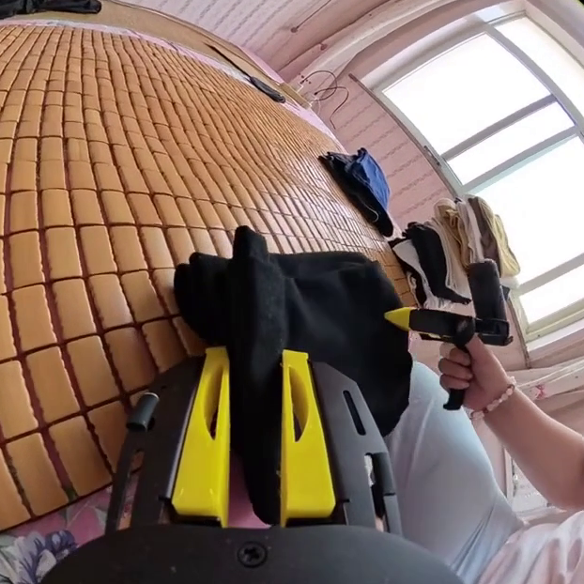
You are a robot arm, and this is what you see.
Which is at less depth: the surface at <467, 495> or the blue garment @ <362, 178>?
surface at <467, 495>

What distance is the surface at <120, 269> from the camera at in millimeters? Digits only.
157

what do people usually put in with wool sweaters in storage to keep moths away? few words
mothballs or cedar blocks

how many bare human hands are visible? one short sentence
One bare hand is visible.

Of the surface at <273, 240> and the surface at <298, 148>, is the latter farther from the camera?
yes

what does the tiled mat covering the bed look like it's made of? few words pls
bamboo or wood tiles

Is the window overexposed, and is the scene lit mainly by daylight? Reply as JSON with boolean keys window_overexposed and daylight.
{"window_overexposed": true, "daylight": true}

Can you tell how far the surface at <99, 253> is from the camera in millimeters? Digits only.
149

